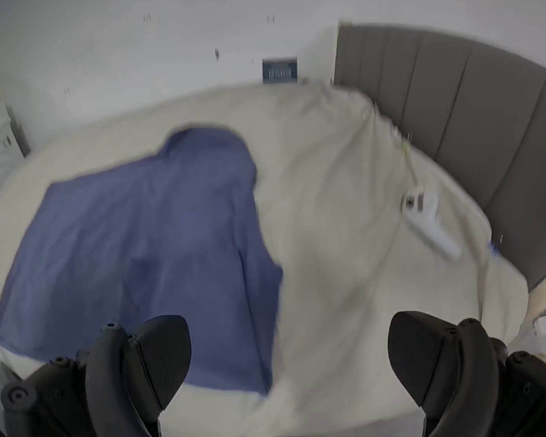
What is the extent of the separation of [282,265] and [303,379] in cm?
14.6

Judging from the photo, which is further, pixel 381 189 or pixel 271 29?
pixel 271 29

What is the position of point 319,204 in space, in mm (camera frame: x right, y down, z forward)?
(76, -23, 352)

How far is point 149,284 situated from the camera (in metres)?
0.274

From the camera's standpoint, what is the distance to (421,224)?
0.936ft

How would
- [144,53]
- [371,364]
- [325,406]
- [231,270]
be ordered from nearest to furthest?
[325,406]
[371,364]
[231,270]
[144,53]

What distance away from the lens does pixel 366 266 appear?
27.2 cm

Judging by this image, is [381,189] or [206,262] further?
[381,189]

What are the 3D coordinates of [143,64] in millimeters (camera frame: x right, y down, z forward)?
(-684, -773, 821)

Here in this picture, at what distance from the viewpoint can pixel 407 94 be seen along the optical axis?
0.417 metres

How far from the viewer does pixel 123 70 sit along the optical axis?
810mm

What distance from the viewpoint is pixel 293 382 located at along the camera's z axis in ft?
0.619

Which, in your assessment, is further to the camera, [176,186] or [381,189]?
[176,186]

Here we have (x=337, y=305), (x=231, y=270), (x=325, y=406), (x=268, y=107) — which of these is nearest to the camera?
(x=325, y=406)

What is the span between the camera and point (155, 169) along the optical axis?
45.3 centimetres

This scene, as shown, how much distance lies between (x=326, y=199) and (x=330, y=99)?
50.9 cm

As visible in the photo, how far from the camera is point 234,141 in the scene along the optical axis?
1.592 ft

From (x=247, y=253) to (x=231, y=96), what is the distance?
74.9 cm

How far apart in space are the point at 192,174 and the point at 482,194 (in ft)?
1.805

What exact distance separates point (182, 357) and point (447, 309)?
30.5 centimetres

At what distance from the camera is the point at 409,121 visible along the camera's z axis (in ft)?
1.429

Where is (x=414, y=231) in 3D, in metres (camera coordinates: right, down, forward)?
(0.223, 0.022, 0.300)

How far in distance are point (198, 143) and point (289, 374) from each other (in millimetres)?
488
